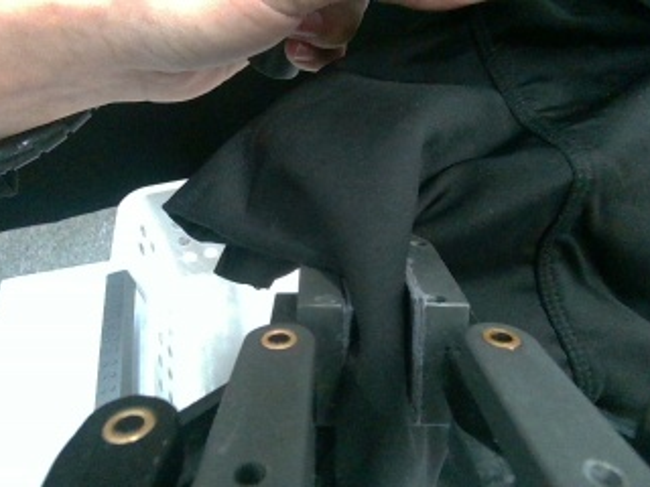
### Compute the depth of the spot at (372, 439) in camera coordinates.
Roughly 7.8 centimeters from the viewpoint.

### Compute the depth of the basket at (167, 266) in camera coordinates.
Roughly 29.4 centimeters from the viewpoint.

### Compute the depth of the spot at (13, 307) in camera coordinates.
Roughly 31.4 centimeters from the viewpoint.

